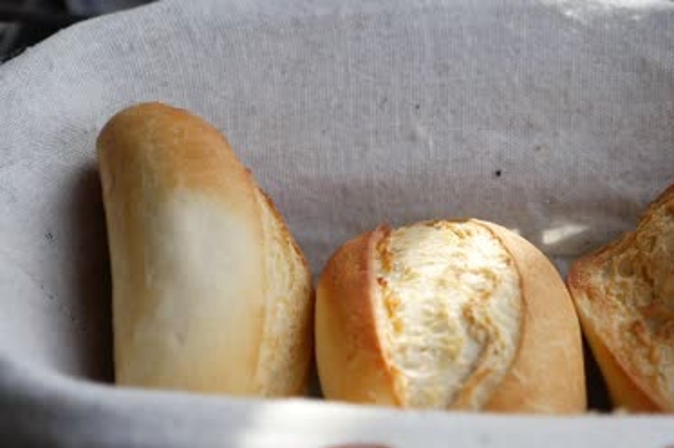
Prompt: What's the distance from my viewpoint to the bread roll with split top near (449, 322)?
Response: Depth: 405 mm.

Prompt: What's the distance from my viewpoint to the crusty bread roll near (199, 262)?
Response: Depth: 387 mm.

